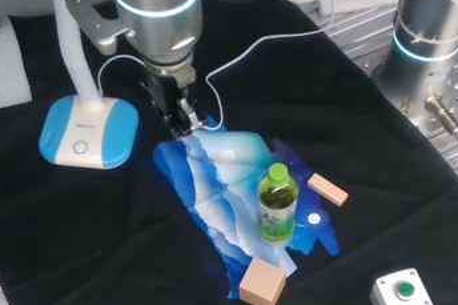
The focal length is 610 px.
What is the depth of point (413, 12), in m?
1.03
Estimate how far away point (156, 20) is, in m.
0.69
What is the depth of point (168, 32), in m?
0.71
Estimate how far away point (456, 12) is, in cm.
99.2
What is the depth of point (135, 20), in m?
0.69
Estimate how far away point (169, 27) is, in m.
0.70
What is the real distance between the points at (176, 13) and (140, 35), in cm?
5.2
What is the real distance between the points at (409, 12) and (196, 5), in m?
0.46
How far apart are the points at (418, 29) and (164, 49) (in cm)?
50.0
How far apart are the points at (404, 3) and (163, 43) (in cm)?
50.4
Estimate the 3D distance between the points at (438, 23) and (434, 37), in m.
0.03
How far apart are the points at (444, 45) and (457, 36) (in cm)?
2.6
